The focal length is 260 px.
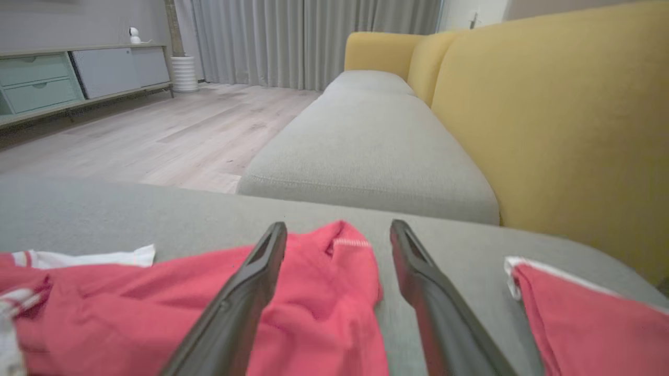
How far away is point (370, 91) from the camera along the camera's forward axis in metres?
1.29

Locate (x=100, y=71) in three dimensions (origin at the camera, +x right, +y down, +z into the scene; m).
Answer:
(-1.740, -1.021, 1.810)

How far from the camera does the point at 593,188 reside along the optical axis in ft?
1.25

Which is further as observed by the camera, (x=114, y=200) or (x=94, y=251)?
(x=114, y=200)

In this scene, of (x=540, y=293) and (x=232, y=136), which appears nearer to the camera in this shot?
(x=540, y=293)

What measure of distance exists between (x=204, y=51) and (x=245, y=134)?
99.61 inches

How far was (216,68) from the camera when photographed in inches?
135.99

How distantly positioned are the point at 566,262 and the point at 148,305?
0.43 metres

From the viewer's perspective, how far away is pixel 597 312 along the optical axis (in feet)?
0.60

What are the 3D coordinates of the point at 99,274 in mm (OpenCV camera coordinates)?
(-174, 48, 183)

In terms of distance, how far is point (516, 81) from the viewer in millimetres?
554

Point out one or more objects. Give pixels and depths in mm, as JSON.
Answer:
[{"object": "low sideboard", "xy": [78, 78], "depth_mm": 1675}, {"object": "white ribbed cylinder", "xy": [184, 72], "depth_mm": 2737}]

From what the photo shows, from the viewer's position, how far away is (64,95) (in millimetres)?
1617

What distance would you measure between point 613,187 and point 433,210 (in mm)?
266

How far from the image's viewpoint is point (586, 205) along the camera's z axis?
1.305ft

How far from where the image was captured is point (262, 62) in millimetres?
3343

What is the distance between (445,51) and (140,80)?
2.45 m

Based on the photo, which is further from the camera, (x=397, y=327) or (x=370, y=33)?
(x=370, y=33)
